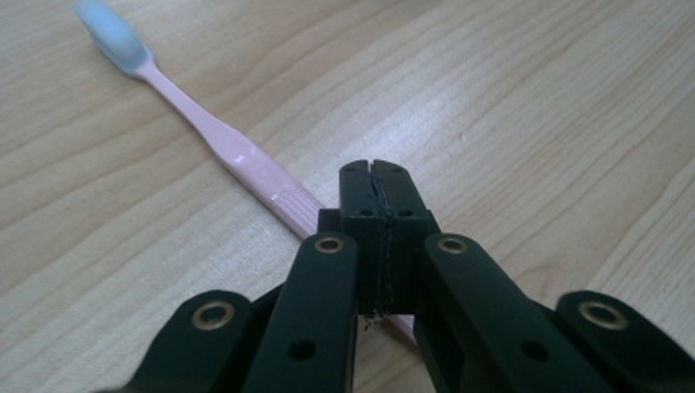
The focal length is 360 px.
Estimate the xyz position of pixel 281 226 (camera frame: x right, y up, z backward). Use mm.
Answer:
(-22, -10, -120)

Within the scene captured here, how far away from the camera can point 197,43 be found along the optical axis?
0.468ft

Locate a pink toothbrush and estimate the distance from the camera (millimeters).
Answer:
(238,161), 124 millimeters

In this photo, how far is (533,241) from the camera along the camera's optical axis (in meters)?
0.126

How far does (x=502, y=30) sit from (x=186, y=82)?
0.455 feet

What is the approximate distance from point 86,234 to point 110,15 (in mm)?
82

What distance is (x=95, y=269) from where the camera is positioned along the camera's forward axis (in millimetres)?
110

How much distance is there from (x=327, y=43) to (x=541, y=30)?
3.95 inches

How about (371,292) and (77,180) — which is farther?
(77,180)

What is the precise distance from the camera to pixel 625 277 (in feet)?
0.407

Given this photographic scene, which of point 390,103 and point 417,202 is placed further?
point 390,103

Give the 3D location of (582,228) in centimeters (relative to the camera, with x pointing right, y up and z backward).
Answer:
(8.6, -1.2, -12.9)

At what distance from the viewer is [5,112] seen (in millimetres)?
125

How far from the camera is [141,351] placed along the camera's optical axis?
0.337 ft

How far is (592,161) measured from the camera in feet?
0.460

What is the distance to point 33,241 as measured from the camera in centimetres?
11.1

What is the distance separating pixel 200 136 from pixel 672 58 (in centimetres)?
21.1
